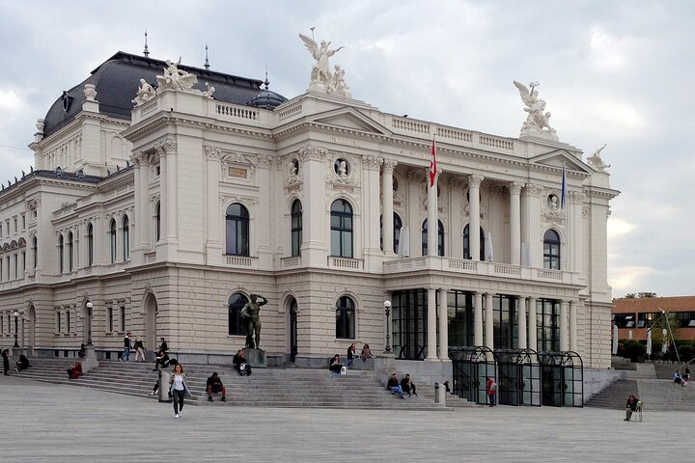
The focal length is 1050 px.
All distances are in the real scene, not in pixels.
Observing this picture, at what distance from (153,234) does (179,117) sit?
804 centimetres

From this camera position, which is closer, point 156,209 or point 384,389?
point 384,389

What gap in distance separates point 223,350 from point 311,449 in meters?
37.5

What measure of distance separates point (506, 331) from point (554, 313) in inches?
200

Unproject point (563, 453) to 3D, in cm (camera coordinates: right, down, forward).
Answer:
(578, 596, 2819)

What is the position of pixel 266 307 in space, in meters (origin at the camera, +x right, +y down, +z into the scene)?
(-5.10, 4.79, 66.50)

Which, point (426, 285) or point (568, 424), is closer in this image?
point (568, 424)

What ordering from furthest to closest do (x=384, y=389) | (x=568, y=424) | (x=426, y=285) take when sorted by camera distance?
(x=426, y=285), (x=384, y=389), (x=568, y=424)

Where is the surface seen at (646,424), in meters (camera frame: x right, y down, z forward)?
(13.61, 8.82, 47.91)

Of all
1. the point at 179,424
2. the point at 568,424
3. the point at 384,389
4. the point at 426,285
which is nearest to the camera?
the point at 179,424

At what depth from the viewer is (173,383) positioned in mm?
37000

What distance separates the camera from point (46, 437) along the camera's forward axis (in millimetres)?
28125

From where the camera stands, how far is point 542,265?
7631 centimetres

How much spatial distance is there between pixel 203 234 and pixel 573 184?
2980 cm

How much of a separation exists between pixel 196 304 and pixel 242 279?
12.3 feet

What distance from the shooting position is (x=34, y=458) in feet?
74.5

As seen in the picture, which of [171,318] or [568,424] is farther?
[171,318]

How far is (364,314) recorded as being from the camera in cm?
6662

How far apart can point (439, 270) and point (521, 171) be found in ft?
46.5

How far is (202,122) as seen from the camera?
63.7 m

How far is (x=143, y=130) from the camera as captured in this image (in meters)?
65.3

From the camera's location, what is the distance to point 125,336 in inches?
2749

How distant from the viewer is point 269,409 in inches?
1812
